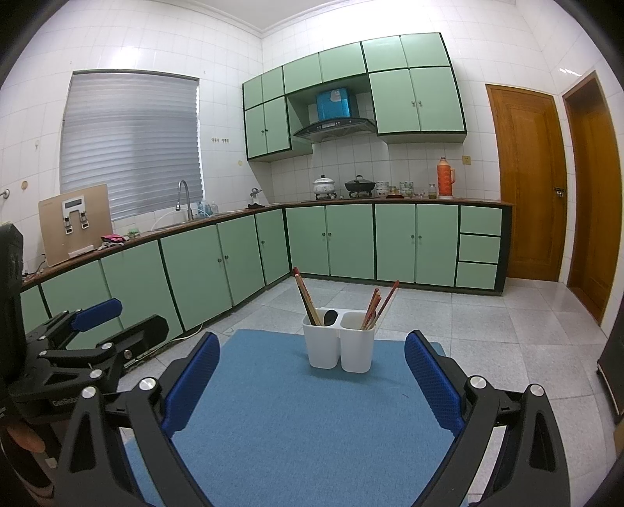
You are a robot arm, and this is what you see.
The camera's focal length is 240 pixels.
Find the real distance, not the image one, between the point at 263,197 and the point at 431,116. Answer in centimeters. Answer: ~209.8 cm
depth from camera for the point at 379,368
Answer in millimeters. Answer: ~483 mm
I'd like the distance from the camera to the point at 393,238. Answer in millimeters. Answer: ~1943 mm
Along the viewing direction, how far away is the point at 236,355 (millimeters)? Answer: ~575 mm
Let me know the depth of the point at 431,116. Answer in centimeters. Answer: ~150.9 cm
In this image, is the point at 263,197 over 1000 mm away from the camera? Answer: Yes
